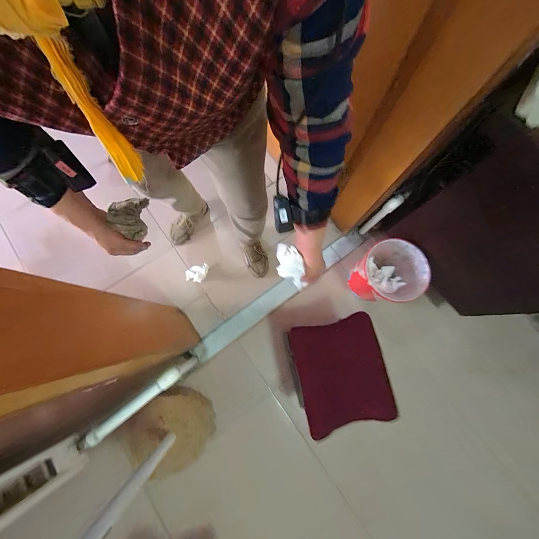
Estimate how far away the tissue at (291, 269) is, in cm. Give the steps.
Edges: (290, 245), (297, 288)
Physical span ≈ 9.9 cm
Span in the image = sqrt((297 - 290)^2 + (288 - 245)^2) = 44 px
Focal length ≈ 240 px
Depth = focal length * physical span / span in the image = 240 * 9.9 / 44 = 54.0 cm
